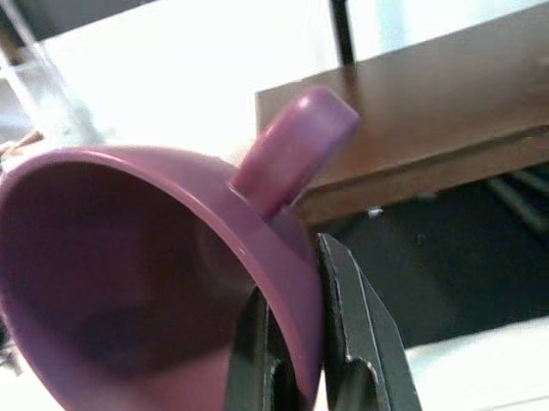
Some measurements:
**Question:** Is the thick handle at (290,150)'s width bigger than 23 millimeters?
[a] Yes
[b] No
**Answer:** [b]

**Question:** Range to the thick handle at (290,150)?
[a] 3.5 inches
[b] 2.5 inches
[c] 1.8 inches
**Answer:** [b]

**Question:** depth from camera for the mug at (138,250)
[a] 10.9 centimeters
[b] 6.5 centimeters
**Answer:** [a]

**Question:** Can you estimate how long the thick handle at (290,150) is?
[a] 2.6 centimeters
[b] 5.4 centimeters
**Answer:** [a]

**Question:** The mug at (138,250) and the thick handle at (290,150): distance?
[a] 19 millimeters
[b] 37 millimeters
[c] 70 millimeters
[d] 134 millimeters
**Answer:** [c]

